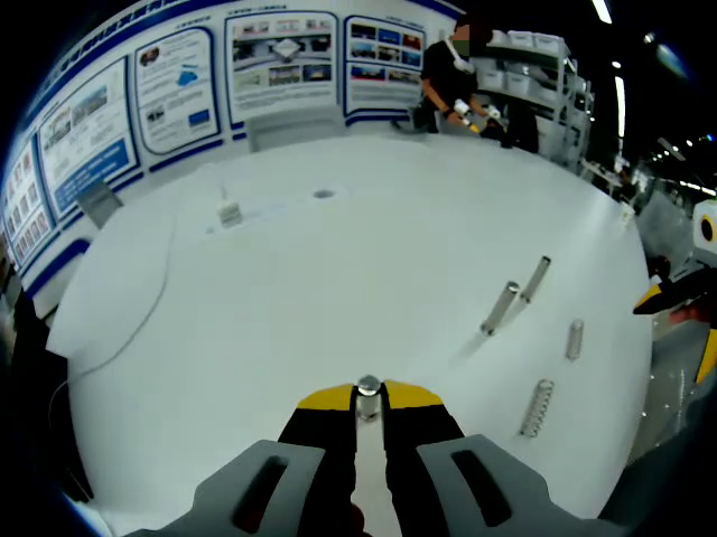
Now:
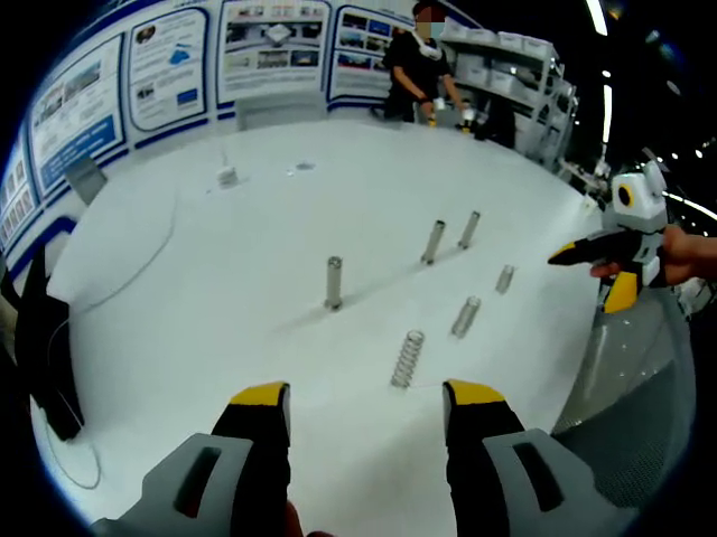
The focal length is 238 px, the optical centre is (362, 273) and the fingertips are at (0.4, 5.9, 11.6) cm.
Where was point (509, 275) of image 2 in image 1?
[579, 333]
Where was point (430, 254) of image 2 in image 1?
[494, 322]
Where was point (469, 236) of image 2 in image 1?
[535, 287]
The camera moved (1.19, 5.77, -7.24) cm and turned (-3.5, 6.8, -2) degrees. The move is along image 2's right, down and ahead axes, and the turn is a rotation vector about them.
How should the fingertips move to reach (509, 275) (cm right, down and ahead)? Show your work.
Same point in image 1: (579, 333)
Lens distortion: too large to triangulate
Depth by eye: about 27.1 cm
Right of the camera: about 19.2 cm
Down from the camera: about 0.3 cm
Offset = (right, down, depth) - fingertips = (19.2, 0.3, 27.1) - (0.4, 5.9, 11.6) = (18.8, -5.6, 15.5) cm
Is that point where the fingertips would close? no
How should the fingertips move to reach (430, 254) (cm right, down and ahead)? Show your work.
Same point in image 1: (494, 322)
Lens distortion: too large to triangulate
Depth by eye: about 27.3 cm
Right of the camera: about 8.0 cm
Down from the camera: about -2.3 cm
Offset = (right, down, depth) - fingertips = (8.0, -2.3, 27.3) - (0.4, 5.9, 11.6) = (7.6, -8.2, 15.7) cm
Is that point where the fingertips would close? no
